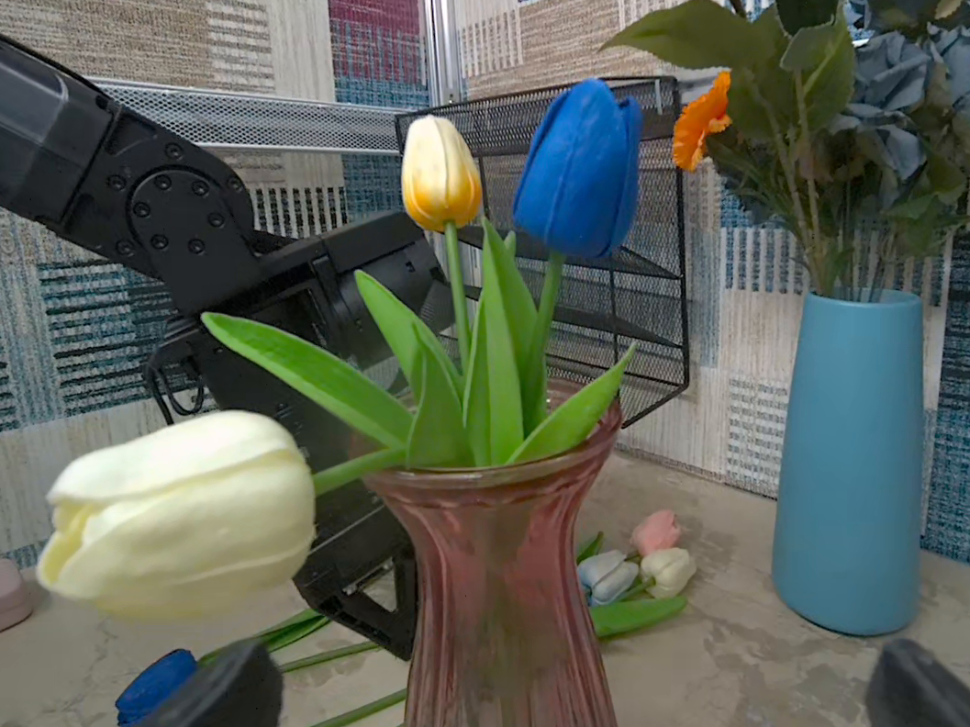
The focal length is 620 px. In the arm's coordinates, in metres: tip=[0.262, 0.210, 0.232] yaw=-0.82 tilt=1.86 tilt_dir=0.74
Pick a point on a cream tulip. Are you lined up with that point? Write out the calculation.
Cream tulip: at (182, 514)
Spot straight below the gripper: below the image
Offset right in the image ≈ -0.077 m
Offset up in the image ≈ 0.032 m
Image right, in the arm's axes = (cos(yaw), sin(yaw)) = (cos(-0.82), sin(-0.82)) = (0.682, -0.731)
Image up, in the arm's axes = (-sin(yaw), cos(yaw)) = (0.731, 0.682)
Move = offset right × image right + offset up × image up = -0.077 × (0.682, -0.731) + 0.032 × (0.731, 0.682) = (-0.029, 0.078) m
Goal = tip + move = (0.262, 0.210) + (-0.029, 0.078) = (0.233, 0.288) m
Length of the move = √((-0.029)² + 0.078²) = 0.083 m
Lined up (within 0.02 m)? 0.083 ≥ 0.02, so no
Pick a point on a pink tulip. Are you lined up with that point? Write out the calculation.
Pink tulip: at (659, 533)
Spot straight below the gripper: below the image
Offset right in the image ≈ 0.069 m
Offset up in the image ≈ 0.385 m
Image right, in the arm's axes = (cos(yaw), sin(yaw)) = (cos(-0.82), sin(-0.82)) = (0.682, -0.731)
Image up, in the arm's axes = (-sin(yaw), cos(yaw)) = (0.731, 0.682)
Move = offset right × image right + offset up × image up = 0.069 × (0.682, -0.731) + 0.385 × (0.731, 0.682) = (0.328, 0.212) m
Goal = tip + move = (0.262, 0.210) + (0.328, 0.212) = (0.590, 0.422) m
Length of the move = √(0.328² + 0.212²) = 0.391 m
Lined up (within 0.02 m)? 0.391 ≥ 0.02, so no
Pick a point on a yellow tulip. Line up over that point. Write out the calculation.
Yellow tulip: at (439, 170)
Spot straight below the gripper: below the image
Offset right in the image ≈ -0.050 m
Offset up in the image ≈ 0.178 m
Image right, in the arm's axes = (cos(yaw), sin(yaw)) = (cos(-0.82), sin(-0.82)) = (0.682, -0.731)
Image up, in the arm's axes = (-sin(yaw), cos(yaw)) = (0.731, 0.682)
Move = offset right × image right + offset up × image up = -0.050 × (0.682, -0.731) + 0.178 × (0.731, 0.682) = (0.096, 0.158) m
Goal = tip + move = (0.262, 0.210) + (0.096, 0.158) = (0.358, 0.368) m
Length of the move = √(0.096² + 0.158²) = 0.185 m
Lined up before the move (within 0.02 m)? 0.185 ≥ 0.02, so no
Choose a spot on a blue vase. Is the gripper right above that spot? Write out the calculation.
Blue vase: at (854, 415)
Spot straight below the gripper: below the image
Offset right in the image ≈ 0.183 m
Offset up in the image ≈ 0.299 m
Image right, in the arm's axes = (cos(yaw), sin(yaw)) = (cos(-0.82), sin(-0.82)) = (0.682, -0.731)
Image up, in the arm's axes = (-sin(yaw), cos(yaw)) = (0.731, 0.682)
Move = offset right × image right + offset up × image up = 0.183 × (0.682, -0.731) + 0.299 × (0.731, 0.682) = (0.343, 0.070) m
Goal = tip + move = (0.262, 0.210) + (0.343, 0.070) = (0.605, 0.280) m
Length of the move = √(0.343² + 0.070²) = 0.350 m
Lined up (within 0.02 m)? 0.350 ≥ 0.02, so no
